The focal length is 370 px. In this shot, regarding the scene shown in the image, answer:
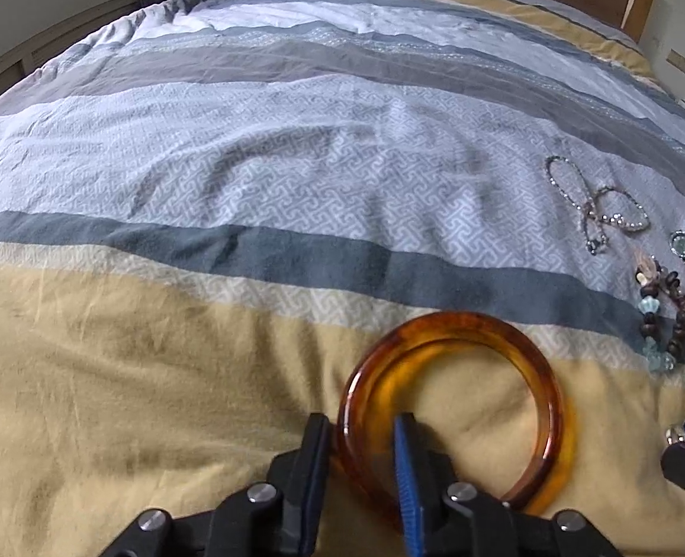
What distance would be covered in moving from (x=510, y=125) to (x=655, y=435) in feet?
0.742

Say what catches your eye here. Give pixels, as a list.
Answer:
- amber bangle [486, 327]

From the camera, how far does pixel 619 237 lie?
0.554ft

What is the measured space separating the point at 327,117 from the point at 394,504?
21.2 cm

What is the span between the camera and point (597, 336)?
12.3 cm

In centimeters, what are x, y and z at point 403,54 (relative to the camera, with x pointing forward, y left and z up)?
(34.1, -6.1, 24.8)

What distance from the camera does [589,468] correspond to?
0.292 ft

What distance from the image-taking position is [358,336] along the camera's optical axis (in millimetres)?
122

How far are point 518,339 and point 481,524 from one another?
7.3 centimetres

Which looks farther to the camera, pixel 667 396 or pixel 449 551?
pixel 667 396

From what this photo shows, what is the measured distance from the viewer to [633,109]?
40.9 centimetres

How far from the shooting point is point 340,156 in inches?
7.28

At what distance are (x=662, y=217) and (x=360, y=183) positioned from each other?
0.240m

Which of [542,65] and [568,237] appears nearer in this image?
[568,237]

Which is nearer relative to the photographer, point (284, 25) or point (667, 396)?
point (667, 396)

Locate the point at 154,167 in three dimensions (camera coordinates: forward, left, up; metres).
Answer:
(0.181, 0.106, 0.066)

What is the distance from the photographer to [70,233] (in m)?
0.150

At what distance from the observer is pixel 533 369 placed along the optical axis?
0.109m
